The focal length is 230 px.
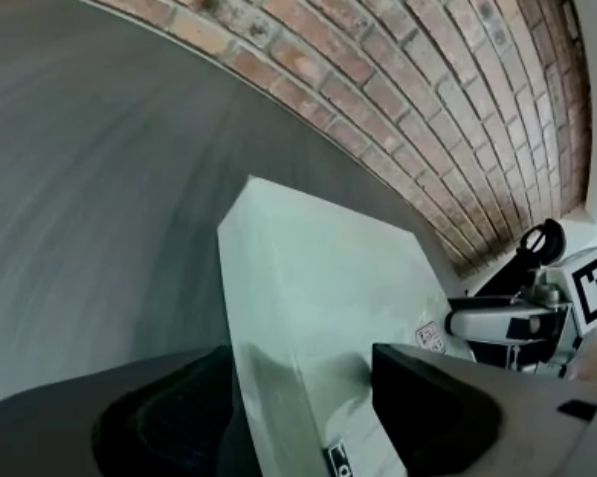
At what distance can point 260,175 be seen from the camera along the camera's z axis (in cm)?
25.4

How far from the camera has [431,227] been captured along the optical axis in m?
0.71

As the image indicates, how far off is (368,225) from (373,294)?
0.166ft

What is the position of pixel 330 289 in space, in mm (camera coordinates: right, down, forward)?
(15, 25, 108)

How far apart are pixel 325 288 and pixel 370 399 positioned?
57 millimetres

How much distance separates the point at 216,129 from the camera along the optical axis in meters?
0.25

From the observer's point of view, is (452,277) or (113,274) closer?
(113,274)

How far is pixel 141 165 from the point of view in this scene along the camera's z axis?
160 mm

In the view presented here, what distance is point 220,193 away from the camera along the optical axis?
0.20 m

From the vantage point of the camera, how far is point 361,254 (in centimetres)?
13.1

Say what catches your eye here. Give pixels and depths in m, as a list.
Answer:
- box [321, 289]: 0.106 m

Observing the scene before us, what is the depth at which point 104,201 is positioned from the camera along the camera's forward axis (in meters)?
0.13

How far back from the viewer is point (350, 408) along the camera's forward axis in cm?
8.2

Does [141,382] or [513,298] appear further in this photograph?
[513,298]

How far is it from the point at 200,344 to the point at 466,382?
0.427ft

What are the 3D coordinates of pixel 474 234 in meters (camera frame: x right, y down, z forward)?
(0.720, -0.014, 0.805)

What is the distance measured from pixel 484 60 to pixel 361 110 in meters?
0.31
